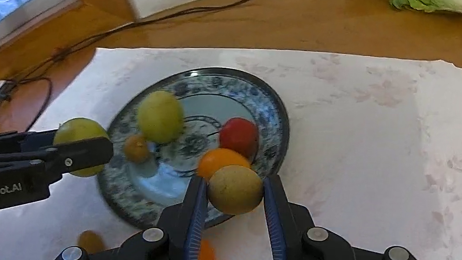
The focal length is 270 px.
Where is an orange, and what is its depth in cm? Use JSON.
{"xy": [215, 159], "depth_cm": 18.5}
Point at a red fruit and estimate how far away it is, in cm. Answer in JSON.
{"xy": [237, 134], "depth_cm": 20.0}
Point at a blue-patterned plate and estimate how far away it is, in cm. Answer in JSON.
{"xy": [210, 95], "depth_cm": 27.3}
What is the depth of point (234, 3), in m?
0.450
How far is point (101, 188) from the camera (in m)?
0.202
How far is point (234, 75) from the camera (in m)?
0.271
